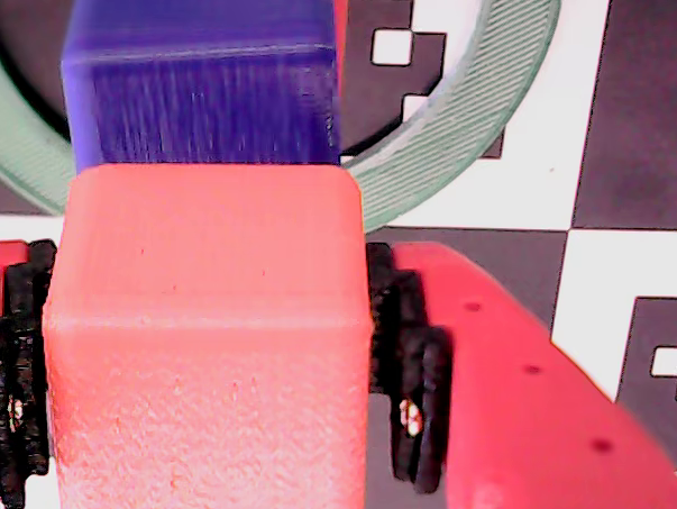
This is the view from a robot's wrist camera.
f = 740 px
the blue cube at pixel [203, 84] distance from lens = 11.8 centimetres.
